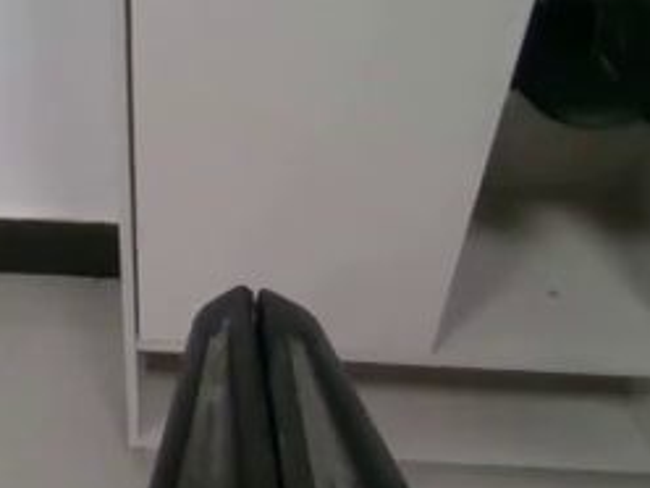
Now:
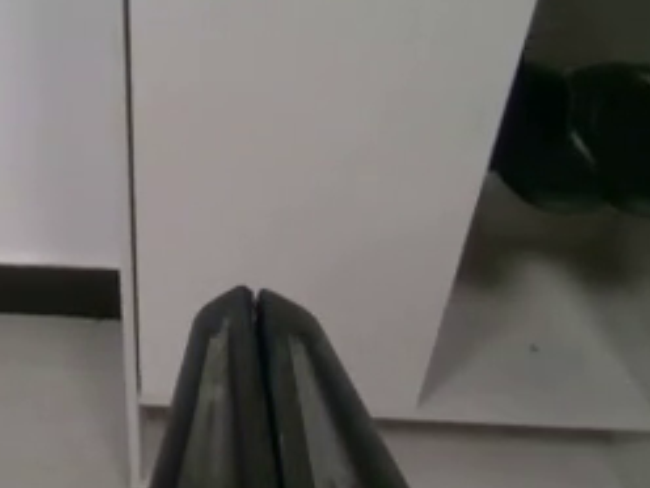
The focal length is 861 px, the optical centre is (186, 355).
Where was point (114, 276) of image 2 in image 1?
[113, 233]
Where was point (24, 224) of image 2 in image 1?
[19, 175]
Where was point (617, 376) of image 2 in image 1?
[642, 323]
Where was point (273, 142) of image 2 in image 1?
[280, 56]
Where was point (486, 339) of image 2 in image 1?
[503, 286]
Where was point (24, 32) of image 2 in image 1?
out of view
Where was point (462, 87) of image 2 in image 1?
out of view
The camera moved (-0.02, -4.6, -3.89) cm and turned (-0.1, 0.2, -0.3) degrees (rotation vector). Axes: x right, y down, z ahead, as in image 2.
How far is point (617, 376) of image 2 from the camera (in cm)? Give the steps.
Same point in image 1: (642, 323)
Lens distortion: small
With the camera's turn undone = (642, 323) rotated by (0.1, -0.2, 0.3) degrees = (638, 324)
Disparity in y = 324 − 376 = -52 px
Pixels from centre = 324 − 355 = -31 px
Depth = (focal length × move down − pixels from centre × move ahead) / disparity = (861 × (-4.6) − (-31) × (-3.89)) / (-52) = (-3960.6 − 120.59) / (-52) = -4081.19 / (-52) = 78.5 cm
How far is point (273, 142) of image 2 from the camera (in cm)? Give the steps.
Same point in image 1: (280, 56)
Lens distortion: small
With the camera's turn undone = (280, 56) rotated by (0.1, -0.2, 0.3) degrees = (279, 55)
Disparity in y = 55 − 142 = -87 px
Pixels from centre = 55 − 355 = -300 px
Depth = (focal length × move down − pixels from centre × move ahead) / disparity = (861 × (-4.6) − (-300) × (-3.89)) / (-87) = (-3960.6 − 1167) / (-87) = -5127.6 / (-87) = 58.9 cm
